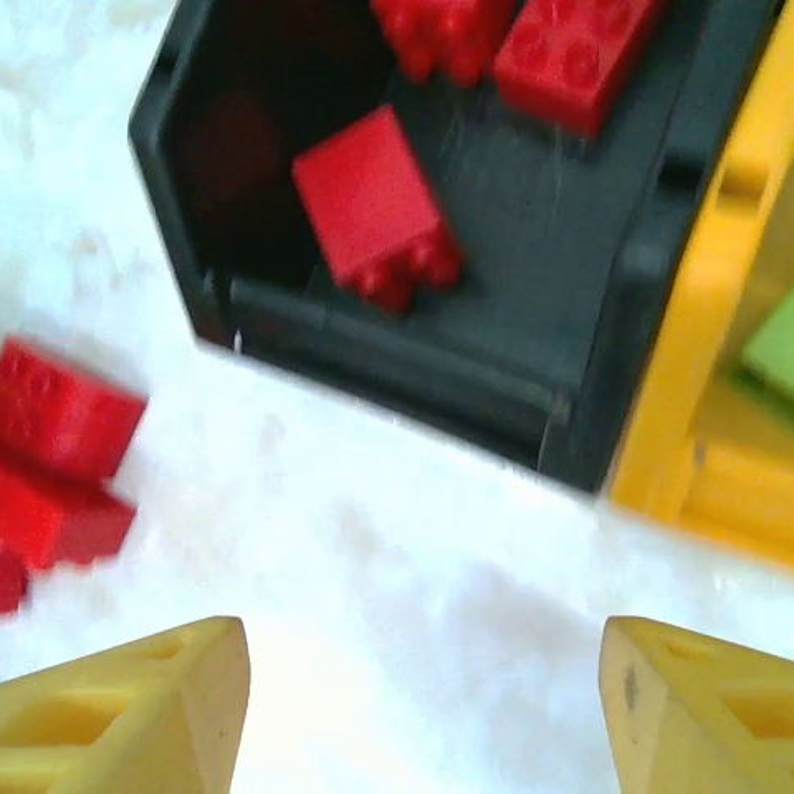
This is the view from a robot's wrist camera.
How much should the hand move in the plane normal to the approach direction to point right at the black bin near (389, 379) (centimeters)? Roughly is fine. 1 cm to the left, then 1 cm up
How far ahead, along the approach direction, is the black bin near (389, 379) from the gripper fingers (centimeters)? Roughly is fine. ~7 cm
